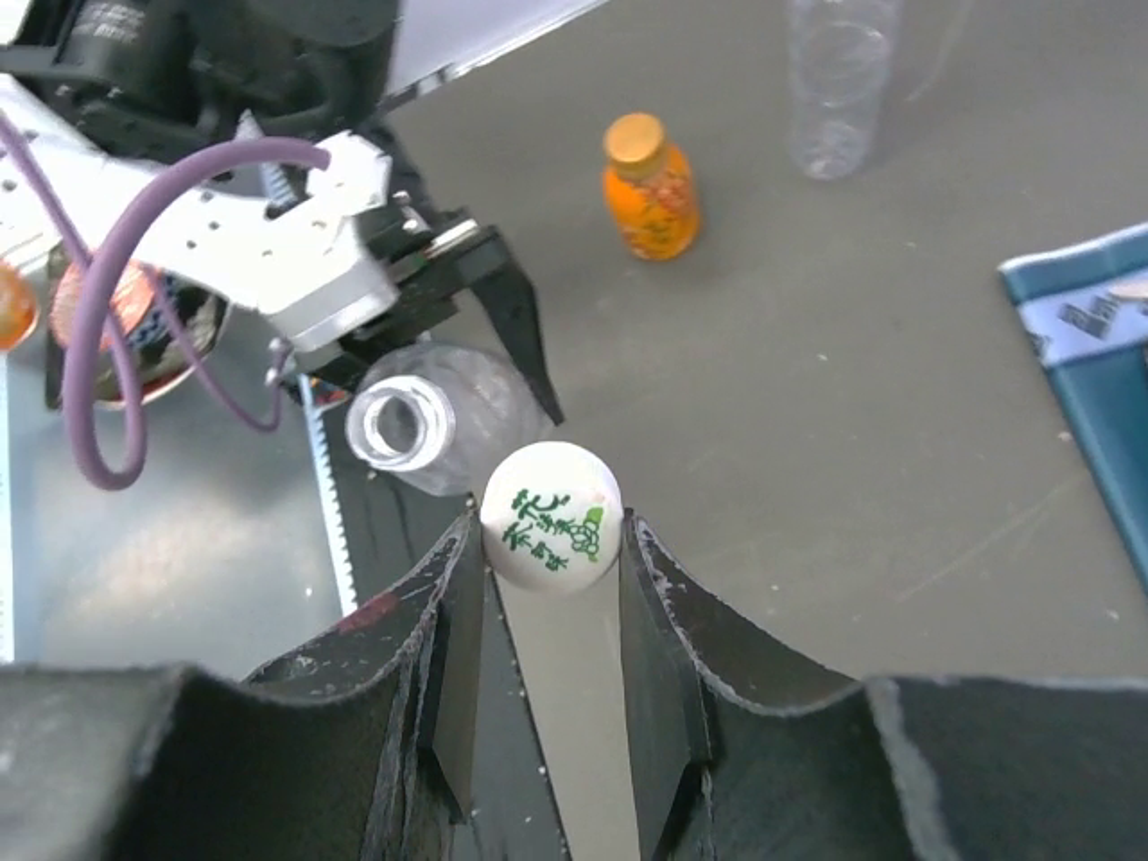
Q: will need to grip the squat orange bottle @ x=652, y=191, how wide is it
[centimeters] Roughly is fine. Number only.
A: 6
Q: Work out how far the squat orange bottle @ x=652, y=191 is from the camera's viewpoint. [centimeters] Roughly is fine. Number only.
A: 48
